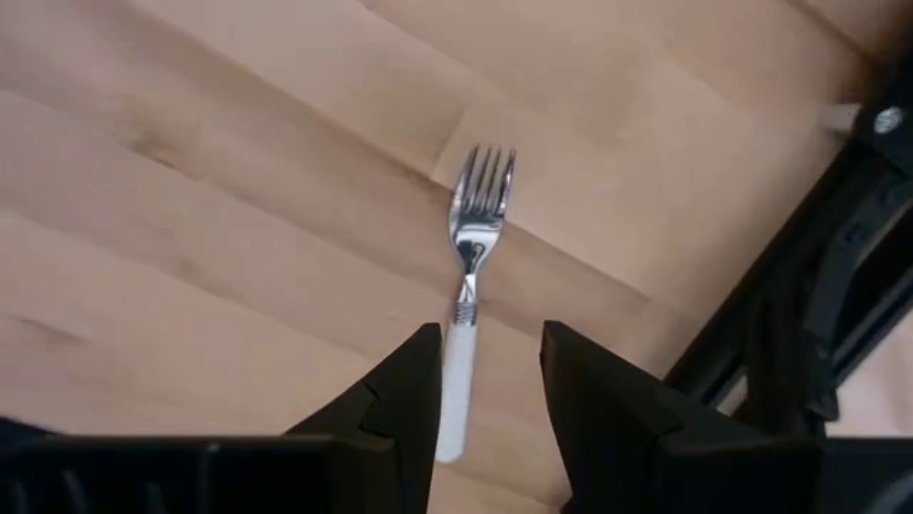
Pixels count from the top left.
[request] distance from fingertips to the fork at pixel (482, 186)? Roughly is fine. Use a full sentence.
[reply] Measured at the fingertips, my distance to the fork at pixel (482, 186) is 11cm.
